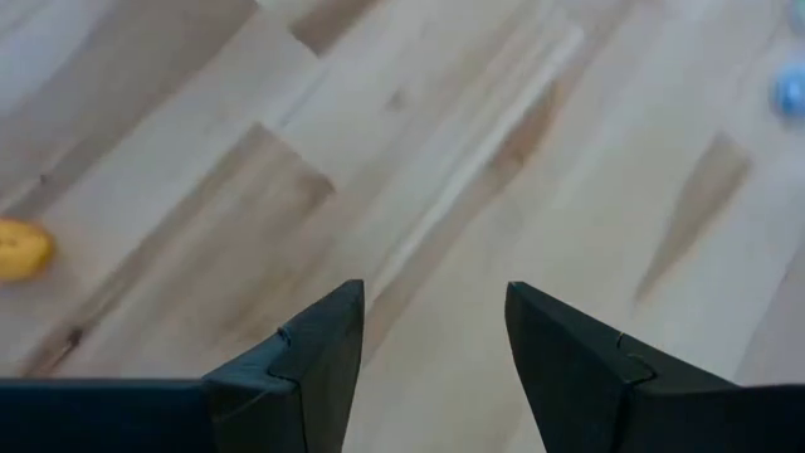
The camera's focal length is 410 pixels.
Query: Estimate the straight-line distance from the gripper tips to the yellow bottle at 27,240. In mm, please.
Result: Estimated at 151 mm.
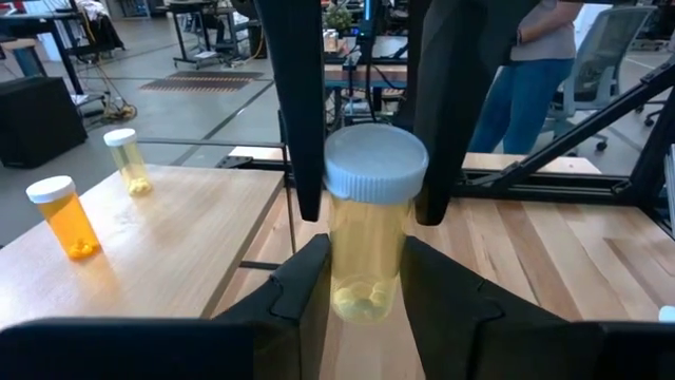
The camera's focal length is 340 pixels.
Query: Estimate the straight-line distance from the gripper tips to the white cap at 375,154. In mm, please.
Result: Estimated at 38 mm.
